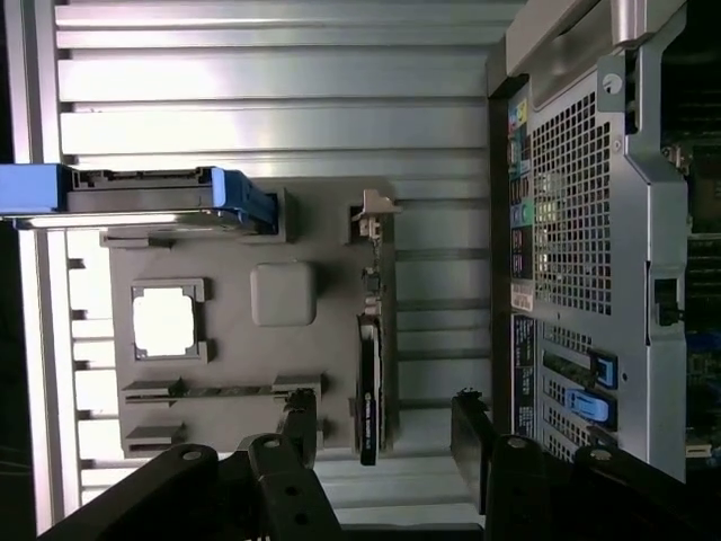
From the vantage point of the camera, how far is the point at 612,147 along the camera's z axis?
203 mm

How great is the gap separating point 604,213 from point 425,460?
23.9 centimetres

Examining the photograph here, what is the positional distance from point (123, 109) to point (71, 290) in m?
0.147

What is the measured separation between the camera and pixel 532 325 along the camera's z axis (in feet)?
1.103

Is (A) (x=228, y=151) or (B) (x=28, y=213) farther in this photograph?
(A) (x=228, y=151)

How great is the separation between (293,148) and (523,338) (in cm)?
22.9

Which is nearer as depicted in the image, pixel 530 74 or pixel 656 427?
pixel 656 427

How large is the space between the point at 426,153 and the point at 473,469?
271mm

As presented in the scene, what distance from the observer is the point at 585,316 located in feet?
0.761

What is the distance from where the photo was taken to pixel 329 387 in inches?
13.65

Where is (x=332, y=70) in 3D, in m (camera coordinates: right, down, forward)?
(-0.020, -0.158, 0.340)

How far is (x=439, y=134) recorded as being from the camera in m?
0.343

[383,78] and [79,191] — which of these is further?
[383,78]

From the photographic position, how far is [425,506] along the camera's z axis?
358 mm

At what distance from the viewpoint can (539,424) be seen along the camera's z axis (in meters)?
0.336

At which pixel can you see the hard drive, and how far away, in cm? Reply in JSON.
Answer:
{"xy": [147, 202], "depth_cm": 18.9}

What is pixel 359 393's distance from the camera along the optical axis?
273mm

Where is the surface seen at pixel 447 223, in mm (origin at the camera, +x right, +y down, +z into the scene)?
(69, -41, 347)
